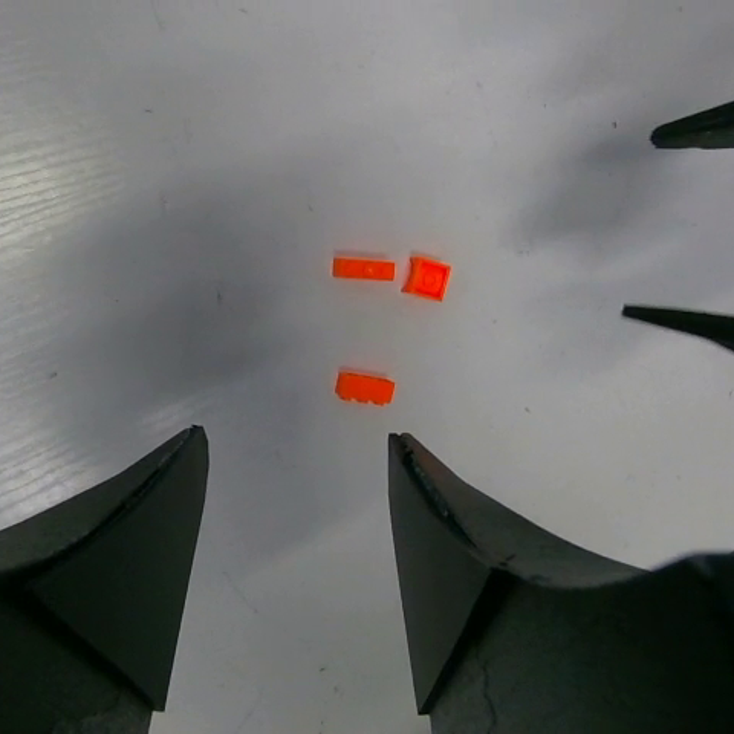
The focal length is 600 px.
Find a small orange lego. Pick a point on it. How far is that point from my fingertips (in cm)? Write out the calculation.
Where the fingertips would meet: pixel (295, 442), depth ≈ 14.9 cm
Small orange lego: pixel (428, 279), depth ≈ 26.0 cm
Forward = object depth - fingertip depth = 26.0 - 14.9 = 11.1 cm
Right of the fingertips ≈ 5.4 cm
Down from the fingertips ≈ -5.7 cm
Straight-line distance = √(forward² + right² + down²) = √(11.1² + 5.4² + (-5.7)²) = 13.6 cm
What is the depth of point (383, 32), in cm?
23.4
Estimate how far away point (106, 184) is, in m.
0.21
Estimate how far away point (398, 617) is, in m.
0.29
